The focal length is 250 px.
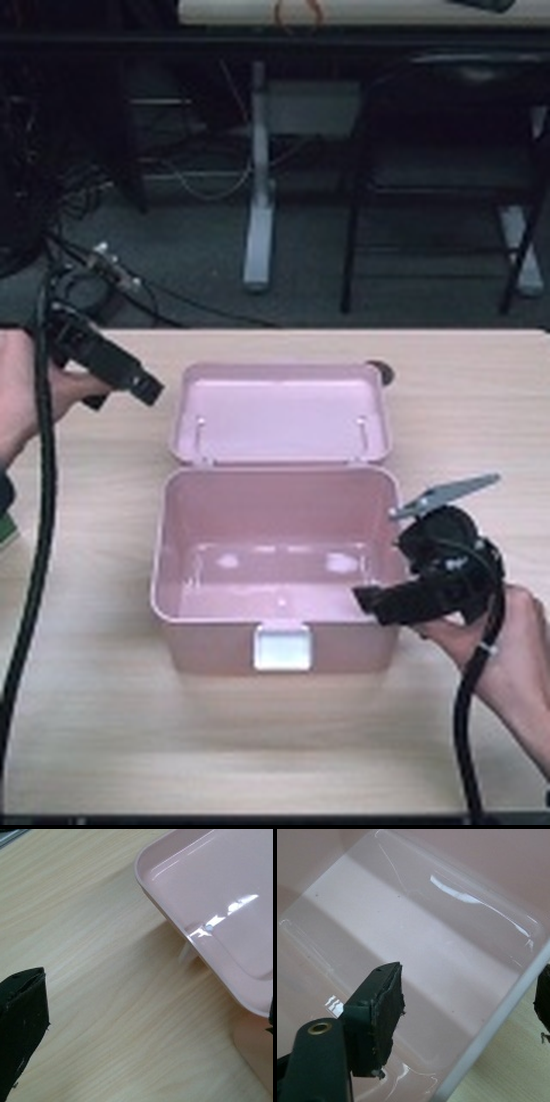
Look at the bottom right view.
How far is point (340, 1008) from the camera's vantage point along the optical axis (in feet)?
0.671

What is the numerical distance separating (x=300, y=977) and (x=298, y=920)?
0.056m

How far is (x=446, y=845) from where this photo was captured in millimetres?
223

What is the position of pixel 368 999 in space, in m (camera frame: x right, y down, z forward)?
(-0.013, 0.010, 0.075)

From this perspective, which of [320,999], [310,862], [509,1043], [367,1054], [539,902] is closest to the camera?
[367,1054]

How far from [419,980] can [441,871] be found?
102 millimetres

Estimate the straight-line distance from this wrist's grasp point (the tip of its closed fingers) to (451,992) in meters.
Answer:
0.076

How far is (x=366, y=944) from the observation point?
0.710 ft

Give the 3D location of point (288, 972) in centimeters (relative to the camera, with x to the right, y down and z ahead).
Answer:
(-10.5, 0.6, 22.8)

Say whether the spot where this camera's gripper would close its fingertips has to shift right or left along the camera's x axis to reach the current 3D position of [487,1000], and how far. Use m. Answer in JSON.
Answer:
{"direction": "right", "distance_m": 0.030}

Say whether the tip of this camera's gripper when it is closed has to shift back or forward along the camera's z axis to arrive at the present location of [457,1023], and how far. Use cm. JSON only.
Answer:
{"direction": "forward", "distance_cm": 6.7}

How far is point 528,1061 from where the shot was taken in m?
0.157

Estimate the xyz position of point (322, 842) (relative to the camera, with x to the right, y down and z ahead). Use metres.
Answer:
(-0.082, -0.112, 0.236)

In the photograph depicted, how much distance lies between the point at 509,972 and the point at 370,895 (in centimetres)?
14.0

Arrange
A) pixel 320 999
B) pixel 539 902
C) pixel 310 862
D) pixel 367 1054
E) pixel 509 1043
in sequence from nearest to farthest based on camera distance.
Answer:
pixel 367 1054 < pixel 509 1043 < pixel 539 902 < pixel 320 999 < pixel 310 862

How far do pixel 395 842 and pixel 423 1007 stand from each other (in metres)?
0.163

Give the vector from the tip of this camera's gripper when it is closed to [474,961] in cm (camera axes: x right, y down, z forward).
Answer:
(2.3, -0.9, 7.8)

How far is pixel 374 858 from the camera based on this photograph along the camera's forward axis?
244 mm

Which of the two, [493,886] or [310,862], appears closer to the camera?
[493,886]

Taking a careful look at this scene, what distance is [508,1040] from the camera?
6.46 inches

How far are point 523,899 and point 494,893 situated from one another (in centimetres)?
2.4

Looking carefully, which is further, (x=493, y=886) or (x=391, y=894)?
(x=391, y=894)

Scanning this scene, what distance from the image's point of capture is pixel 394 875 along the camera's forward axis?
0.232 metres

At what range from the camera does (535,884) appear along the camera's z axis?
7.69 inches

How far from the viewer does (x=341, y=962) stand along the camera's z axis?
8.55 inches

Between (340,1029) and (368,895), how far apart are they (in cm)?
18.3
